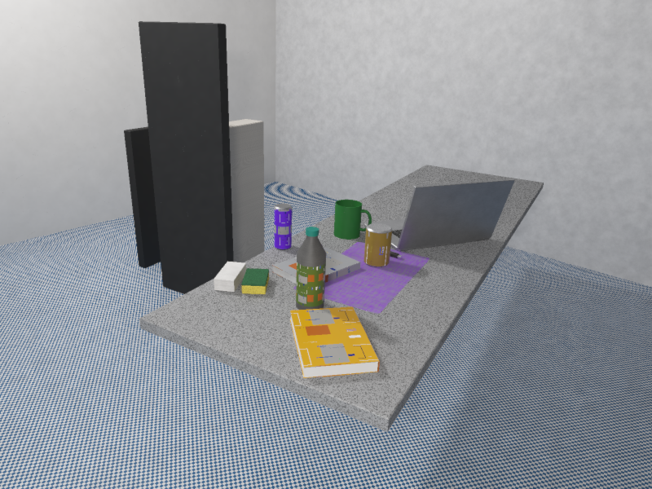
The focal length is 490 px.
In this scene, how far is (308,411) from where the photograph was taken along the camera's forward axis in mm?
1856

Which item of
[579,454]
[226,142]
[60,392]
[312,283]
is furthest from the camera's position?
[226,142]

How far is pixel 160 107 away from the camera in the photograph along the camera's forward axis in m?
2.33

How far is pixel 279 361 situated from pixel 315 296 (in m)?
0.21

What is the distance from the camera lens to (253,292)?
1.22 m

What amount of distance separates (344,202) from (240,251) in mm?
1359

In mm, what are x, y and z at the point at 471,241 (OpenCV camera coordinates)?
(478, -9, 1620)

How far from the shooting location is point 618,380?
2113 millimetres

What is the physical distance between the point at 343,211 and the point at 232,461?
2.940ft

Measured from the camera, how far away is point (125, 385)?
1.95 m

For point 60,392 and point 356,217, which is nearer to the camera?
point 356,217

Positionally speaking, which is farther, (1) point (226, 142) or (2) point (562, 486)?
(1) point (226, 142)

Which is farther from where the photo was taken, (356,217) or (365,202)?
(365,202)

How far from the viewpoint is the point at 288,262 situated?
4.475ft

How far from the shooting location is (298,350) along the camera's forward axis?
39.19 inches

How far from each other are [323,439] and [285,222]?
2.636 ft

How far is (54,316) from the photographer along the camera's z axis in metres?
2.40

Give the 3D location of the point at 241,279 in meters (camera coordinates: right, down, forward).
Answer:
(-0.220, 0.091, 1.288)

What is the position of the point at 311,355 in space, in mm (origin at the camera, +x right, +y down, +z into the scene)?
(-27, 214, 950)

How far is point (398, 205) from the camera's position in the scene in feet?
6.45

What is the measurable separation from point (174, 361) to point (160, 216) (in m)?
0.82

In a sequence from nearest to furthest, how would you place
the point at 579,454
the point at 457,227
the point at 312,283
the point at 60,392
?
the point at 312,283 → the point at 457,227 → the point at 579,454 → the point at 60,392

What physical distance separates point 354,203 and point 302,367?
0.80m
